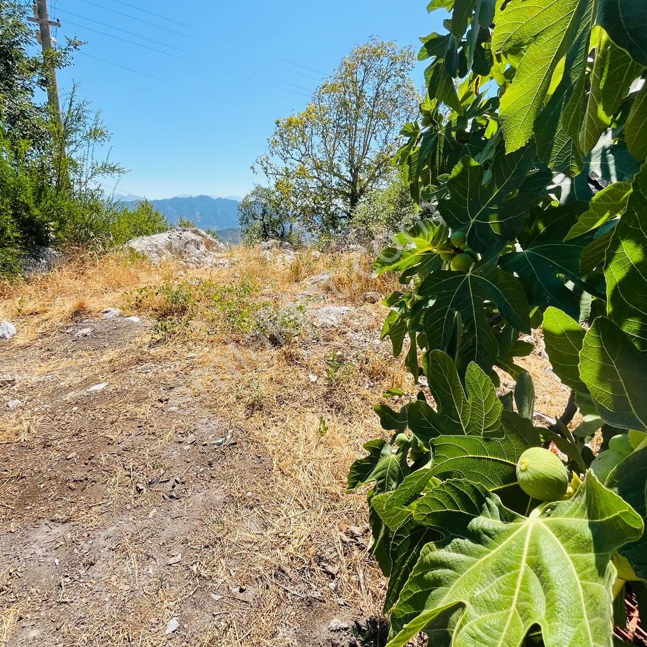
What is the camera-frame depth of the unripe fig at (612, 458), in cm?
43.6
